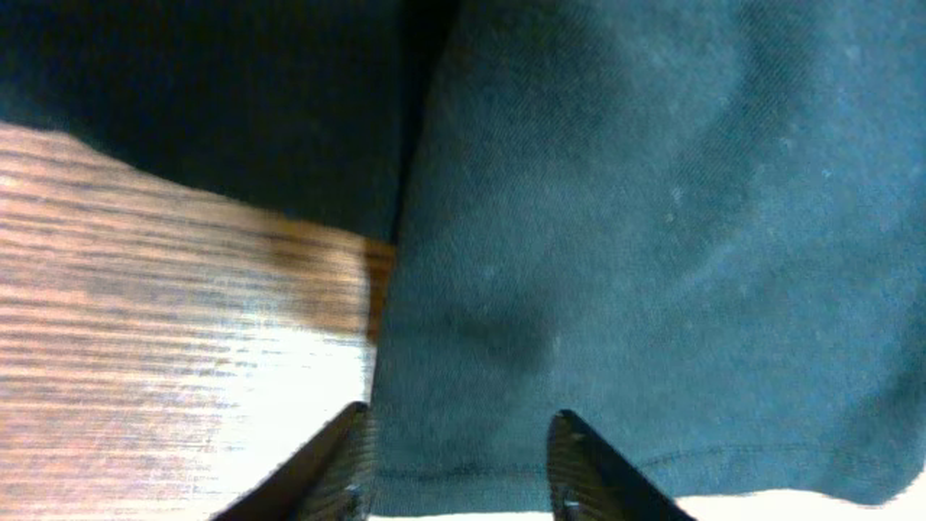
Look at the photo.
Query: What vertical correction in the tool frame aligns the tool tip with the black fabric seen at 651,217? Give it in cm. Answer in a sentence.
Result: It's 3.3cm up.
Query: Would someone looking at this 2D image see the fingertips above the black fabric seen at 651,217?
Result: No.
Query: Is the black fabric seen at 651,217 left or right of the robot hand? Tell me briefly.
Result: My answer: right.
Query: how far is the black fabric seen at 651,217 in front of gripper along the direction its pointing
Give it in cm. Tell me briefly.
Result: 3.3cm in the pointing direction.
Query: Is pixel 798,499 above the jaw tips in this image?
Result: No.
